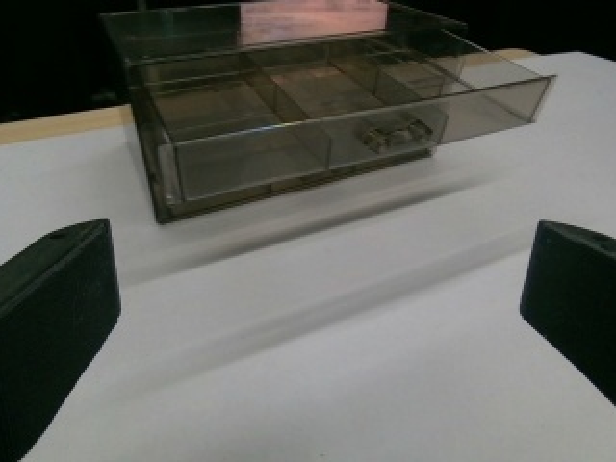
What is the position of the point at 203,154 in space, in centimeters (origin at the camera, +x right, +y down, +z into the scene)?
(-4.4, -3.2, 17.1)

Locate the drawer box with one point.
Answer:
(308, 116)

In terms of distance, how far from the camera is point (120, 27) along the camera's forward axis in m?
0.288

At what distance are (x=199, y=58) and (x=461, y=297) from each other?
7.79 inches

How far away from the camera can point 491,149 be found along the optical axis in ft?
1.215

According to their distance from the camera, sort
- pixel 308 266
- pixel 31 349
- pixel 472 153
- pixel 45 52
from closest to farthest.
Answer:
pixel 31 349 < pixel 308 266 < pixel 472 153 < pixel 45 52

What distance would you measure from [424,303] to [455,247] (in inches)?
2.17

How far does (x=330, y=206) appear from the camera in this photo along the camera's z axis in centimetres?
29.1

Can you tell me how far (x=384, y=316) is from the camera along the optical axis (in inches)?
8.71

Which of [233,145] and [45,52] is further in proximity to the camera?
[45,52]

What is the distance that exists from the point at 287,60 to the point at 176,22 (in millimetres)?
105

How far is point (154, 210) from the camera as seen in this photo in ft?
0.889

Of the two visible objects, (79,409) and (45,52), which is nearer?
(79,409)

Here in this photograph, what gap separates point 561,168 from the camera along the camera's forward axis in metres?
0.351

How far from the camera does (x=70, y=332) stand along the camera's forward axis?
0.072 meters

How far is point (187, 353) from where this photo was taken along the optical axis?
0.198 metres

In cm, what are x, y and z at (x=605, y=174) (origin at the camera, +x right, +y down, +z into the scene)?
(24.2, -4.6, 34.7)

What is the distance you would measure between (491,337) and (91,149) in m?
0.333
